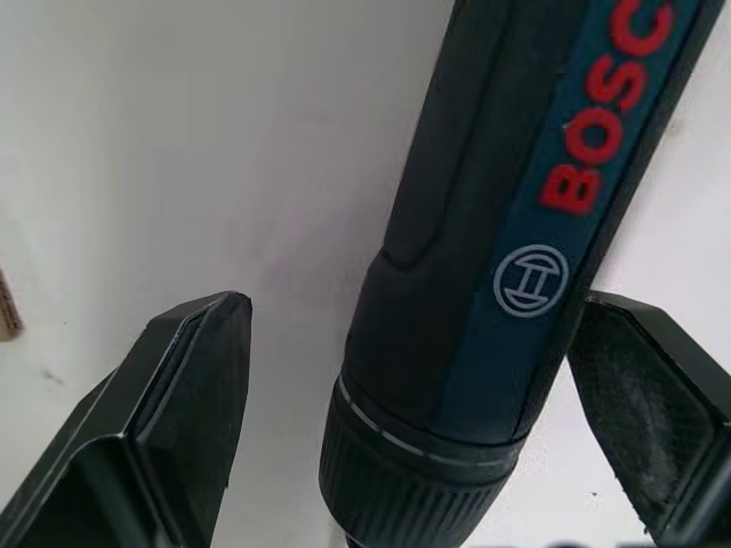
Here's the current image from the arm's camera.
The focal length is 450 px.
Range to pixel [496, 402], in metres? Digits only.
0.072

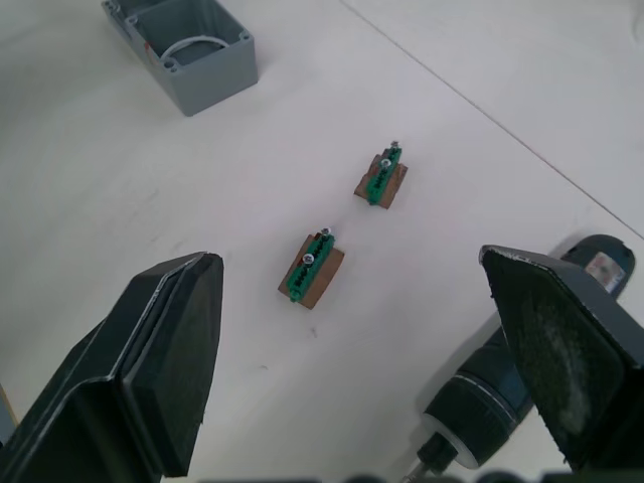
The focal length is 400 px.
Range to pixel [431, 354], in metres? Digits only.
0.229

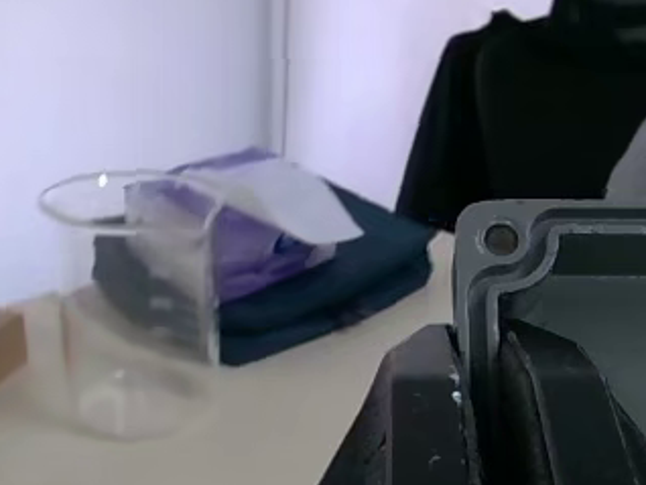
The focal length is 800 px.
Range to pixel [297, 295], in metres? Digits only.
0.506

